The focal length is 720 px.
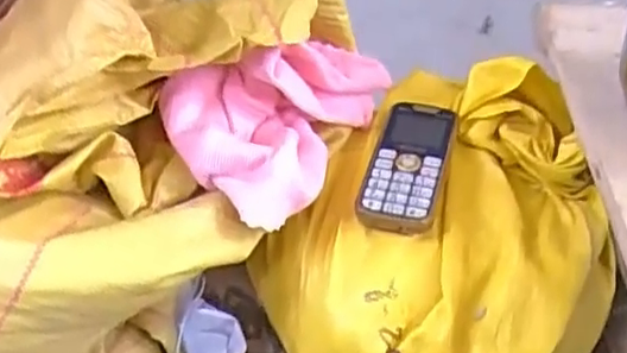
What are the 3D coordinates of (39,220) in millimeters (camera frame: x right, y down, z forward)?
(-174, 29, 492)

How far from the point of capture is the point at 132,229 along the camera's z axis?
0.49 m

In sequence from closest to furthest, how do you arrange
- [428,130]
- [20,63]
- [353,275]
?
[20,63] < [353,275] < [428,130]

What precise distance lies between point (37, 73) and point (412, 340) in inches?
11.35

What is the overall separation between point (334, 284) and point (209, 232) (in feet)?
0.30

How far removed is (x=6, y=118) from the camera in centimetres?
45.5

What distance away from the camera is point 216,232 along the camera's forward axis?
1.656ft

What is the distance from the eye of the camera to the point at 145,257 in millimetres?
484

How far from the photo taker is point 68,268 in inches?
18.93

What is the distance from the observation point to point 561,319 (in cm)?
47.5

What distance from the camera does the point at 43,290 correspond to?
0.47 metres

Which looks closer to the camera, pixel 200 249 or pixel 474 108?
pixel 200 249

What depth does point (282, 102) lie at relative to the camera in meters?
0.58

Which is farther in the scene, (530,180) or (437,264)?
(530,180)

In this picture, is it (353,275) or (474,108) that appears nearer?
(353,275)

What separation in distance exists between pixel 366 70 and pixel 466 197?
13.9 centimetres

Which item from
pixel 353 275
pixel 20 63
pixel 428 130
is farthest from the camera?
pixel 428 130

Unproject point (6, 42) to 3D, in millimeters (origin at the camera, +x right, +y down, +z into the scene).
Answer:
(-190, -84, 484)

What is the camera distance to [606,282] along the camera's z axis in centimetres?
53.5

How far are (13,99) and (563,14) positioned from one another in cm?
45.9

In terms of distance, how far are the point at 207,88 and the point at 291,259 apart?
13.9cm

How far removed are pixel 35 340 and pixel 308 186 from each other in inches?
8.08

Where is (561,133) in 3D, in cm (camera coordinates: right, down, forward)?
(21.2, -3.7, 60.0)
